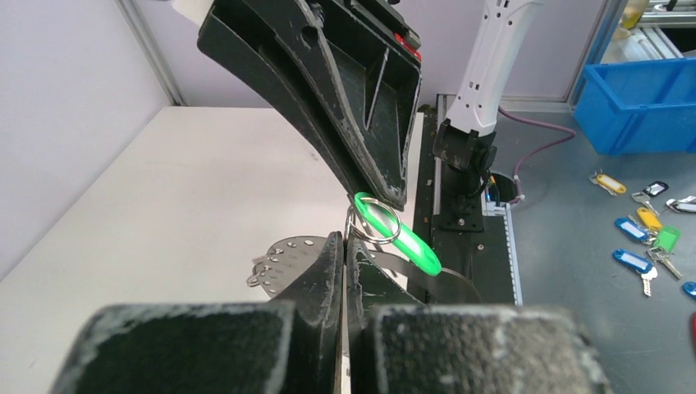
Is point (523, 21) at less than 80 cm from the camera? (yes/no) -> Yes.
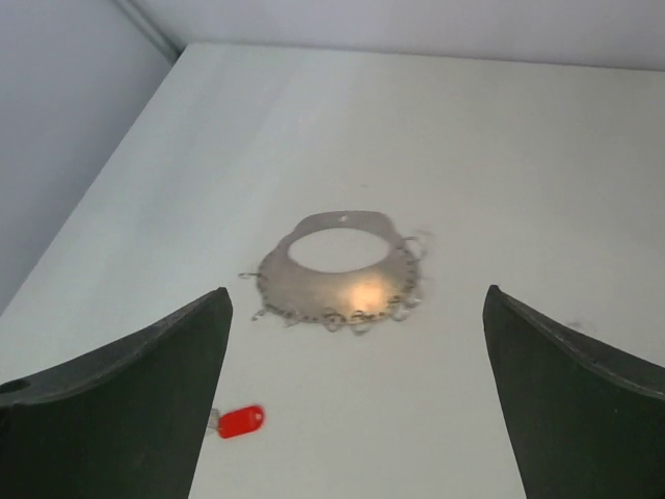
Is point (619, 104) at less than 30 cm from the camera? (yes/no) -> No.
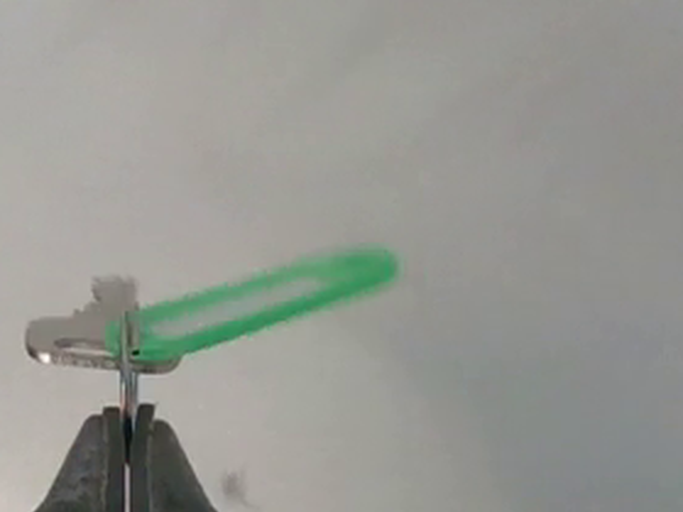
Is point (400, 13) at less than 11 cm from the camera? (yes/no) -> No.
